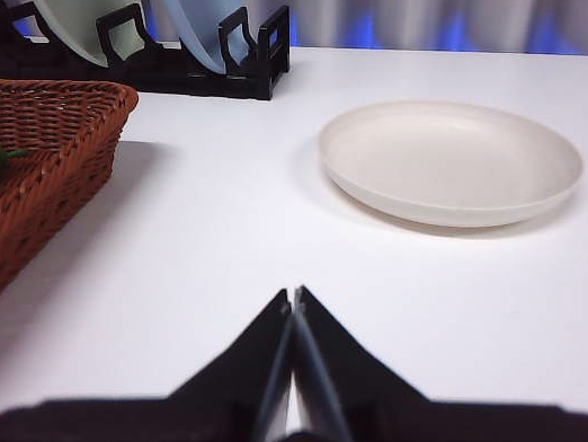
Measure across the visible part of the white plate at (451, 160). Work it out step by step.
Real size ≈ 18.9 cm
Edge pixels: (319, 159), (582, 172)
Size in pixels = √((582 - 319)² + (172 - 159)²) = 263 px
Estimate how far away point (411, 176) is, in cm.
41.0
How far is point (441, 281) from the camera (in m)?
0.306
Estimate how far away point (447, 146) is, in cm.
45.1
